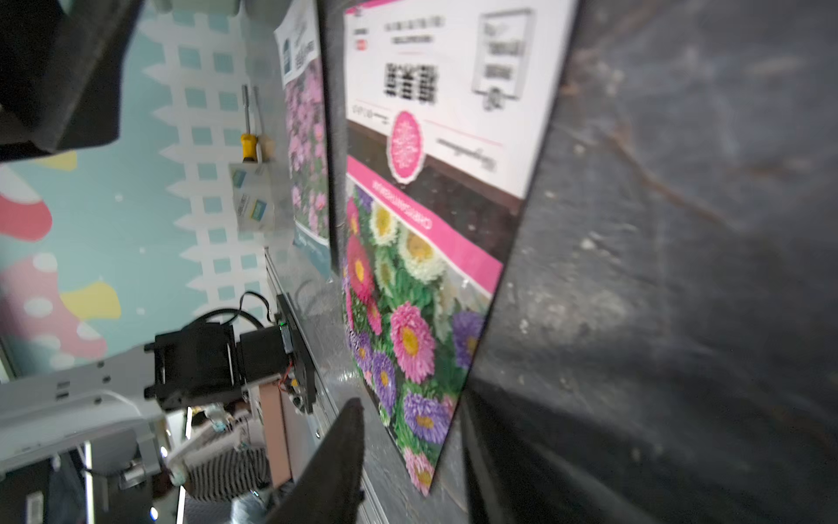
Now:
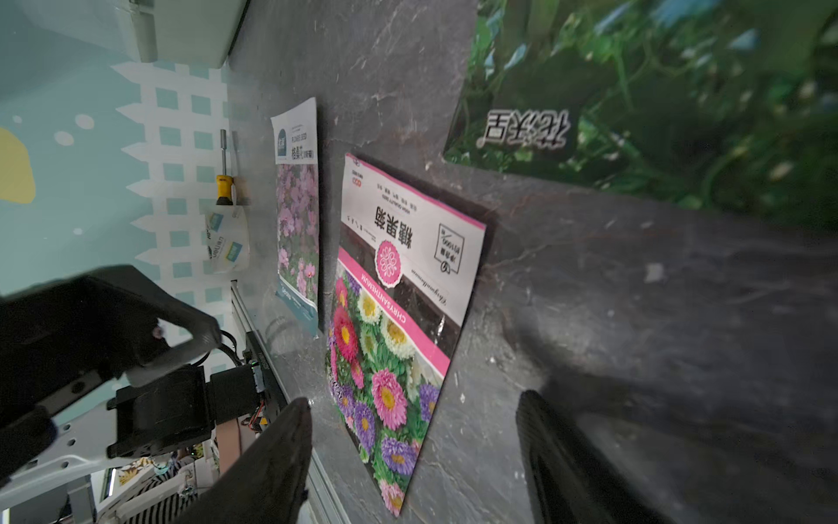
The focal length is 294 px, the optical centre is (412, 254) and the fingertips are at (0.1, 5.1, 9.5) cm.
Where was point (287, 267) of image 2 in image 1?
[300, 206]
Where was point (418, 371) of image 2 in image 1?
[451, 295]
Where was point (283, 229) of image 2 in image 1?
[294, 162]
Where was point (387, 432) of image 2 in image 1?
[411, 386]
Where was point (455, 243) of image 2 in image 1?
[512, 39]
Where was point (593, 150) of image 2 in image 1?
out of view
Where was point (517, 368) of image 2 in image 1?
[651, 244]
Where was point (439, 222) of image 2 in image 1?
[480, 13]
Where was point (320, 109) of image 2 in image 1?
out of view
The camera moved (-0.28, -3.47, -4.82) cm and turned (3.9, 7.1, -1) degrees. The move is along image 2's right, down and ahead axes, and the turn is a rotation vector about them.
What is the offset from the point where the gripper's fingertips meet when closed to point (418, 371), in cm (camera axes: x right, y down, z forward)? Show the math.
In image 1: (451, 295)
Lens distortion: small, but non-square pixels can throw off triangulation
Estimated depth ≈ 14.4 cm
Right of the camera ≈ 0.3 cm
Down from the camera ≈ 5.4 cm
Offset = (right, down, depth) − fingertips = (0.3, 5.4, 14.4) − (0.1, 5.1, 9.5) = (0.2, 0.3, 4.9) cm
Would closing now pinch that exact spot? no
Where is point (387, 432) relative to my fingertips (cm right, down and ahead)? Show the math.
In image 1: (411, 386)
Lens distortion: small, but non-square pixels can throw off triangulation
Estimated depth ≈ 17.3 cm
Right of the camera ≈ -1.4 cm
Down from the camera ≈ 9.8 cm
Offset = (right, down, depth) − fingertips = (-1.4, 9.8, 17.3) − (0.1, 5.1, 9.5) = (-1.5, 4.7, 7.8) cm
Would closing now pinch that exact spot? no
